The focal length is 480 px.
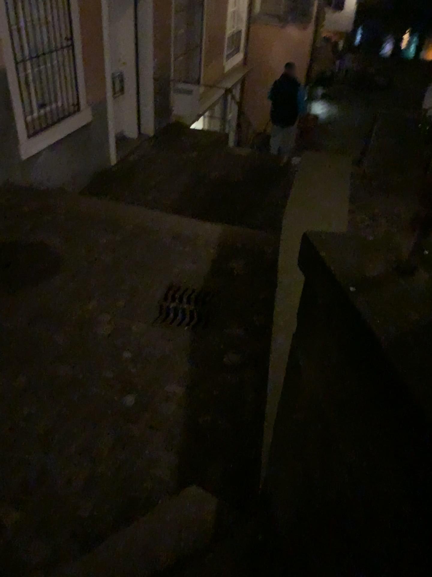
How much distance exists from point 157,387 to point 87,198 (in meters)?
2.51

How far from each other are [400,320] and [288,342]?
5.85 feet

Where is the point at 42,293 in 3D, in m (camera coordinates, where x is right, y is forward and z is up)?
(-1.18, 3.27, -0.07)

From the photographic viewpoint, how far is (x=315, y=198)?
13.2 feet

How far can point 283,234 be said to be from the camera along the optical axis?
352 centimetres

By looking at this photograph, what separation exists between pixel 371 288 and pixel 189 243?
3093 mm

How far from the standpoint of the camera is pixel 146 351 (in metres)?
2.89

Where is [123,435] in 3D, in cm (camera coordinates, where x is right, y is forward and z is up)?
(-45, 235, -75)

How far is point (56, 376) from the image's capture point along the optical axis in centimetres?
266

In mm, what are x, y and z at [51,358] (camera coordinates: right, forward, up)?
(-950, 2773, -441)

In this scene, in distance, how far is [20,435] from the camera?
2312mm

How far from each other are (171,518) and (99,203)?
3.20 m

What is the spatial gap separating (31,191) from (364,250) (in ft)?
13.6

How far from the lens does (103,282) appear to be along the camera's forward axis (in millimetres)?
3445

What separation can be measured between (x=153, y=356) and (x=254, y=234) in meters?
1.76

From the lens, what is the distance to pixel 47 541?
1.88m

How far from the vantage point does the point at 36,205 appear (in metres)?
4.34

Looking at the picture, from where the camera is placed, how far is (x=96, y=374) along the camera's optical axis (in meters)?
2.70
